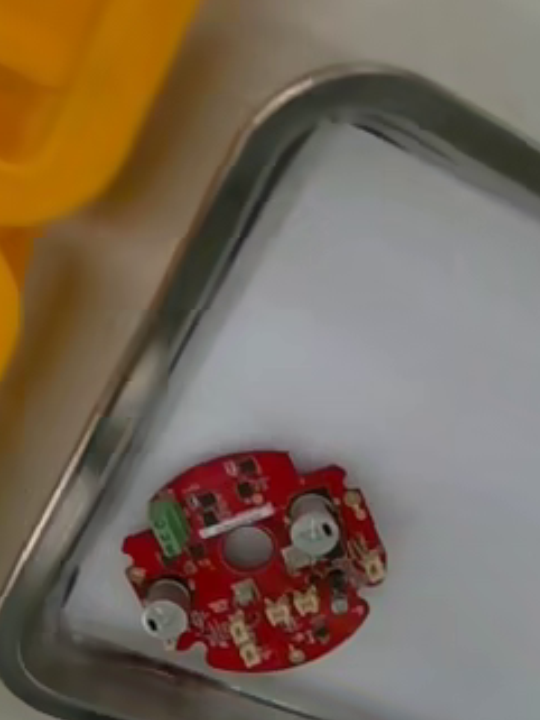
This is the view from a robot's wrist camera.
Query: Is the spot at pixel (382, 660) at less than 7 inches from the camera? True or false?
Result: false
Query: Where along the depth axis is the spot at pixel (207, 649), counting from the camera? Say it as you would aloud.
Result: thirteen inches
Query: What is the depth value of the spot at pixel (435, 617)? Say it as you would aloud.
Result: fourteen inches
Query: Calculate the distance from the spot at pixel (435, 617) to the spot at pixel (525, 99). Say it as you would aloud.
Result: eight inches
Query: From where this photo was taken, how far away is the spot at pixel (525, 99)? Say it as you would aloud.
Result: ten inches
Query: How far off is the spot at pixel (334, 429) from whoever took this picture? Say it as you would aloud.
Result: twelve inches
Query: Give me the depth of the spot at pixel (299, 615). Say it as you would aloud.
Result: thirteen inches
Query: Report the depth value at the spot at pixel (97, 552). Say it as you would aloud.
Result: thirteen inches
